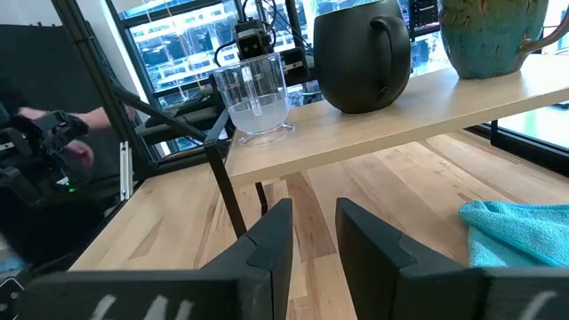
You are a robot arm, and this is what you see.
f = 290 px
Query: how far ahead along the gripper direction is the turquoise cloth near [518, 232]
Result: Approx. 134 mm.
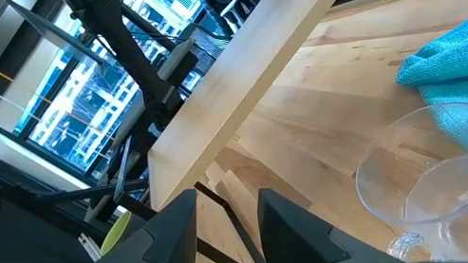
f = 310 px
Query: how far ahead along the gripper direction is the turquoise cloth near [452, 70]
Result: Approx. 162 mm.
